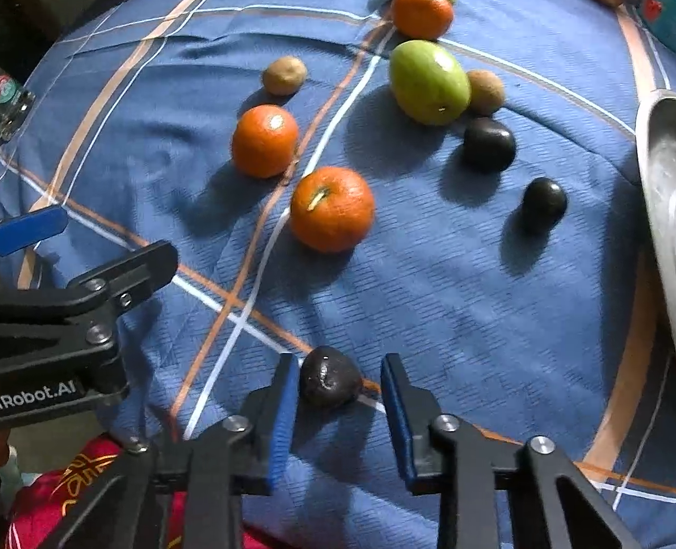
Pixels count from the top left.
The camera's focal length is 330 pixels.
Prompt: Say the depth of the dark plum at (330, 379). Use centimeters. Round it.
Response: It's roughly 12 cm from the lens.

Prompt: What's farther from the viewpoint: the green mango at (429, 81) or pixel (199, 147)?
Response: That's pixel (199, 147).

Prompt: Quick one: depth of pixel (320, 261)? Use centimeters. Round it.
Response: Its depth is about 14 cm.

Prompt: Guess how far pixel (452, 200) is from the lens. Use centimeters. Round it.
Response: It's about 14 cm away.

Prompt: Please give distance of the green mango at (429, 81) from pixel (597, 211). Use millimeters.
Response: approx 111 mm

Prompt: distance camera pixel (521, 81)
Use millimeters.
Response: The depth is 150 mm.

